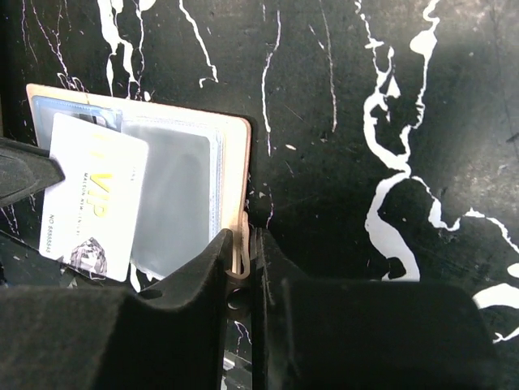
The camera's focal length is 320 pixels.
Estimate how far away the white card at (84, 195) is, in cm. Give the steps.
True size ≈ 5.3 cm
Edge pixels: (46, 189), (138, 205)
Size in pixels = √((138 - 46)² + (205 - 189)²) = 93 px
Distance from the camera = focal length × true size / size in pixels = 320 × 5.3 / 93 = 18.2 cm
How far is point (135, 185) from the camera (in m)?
0.17
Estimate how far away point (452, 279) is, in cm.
11.8
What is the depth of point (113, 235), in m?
0.18
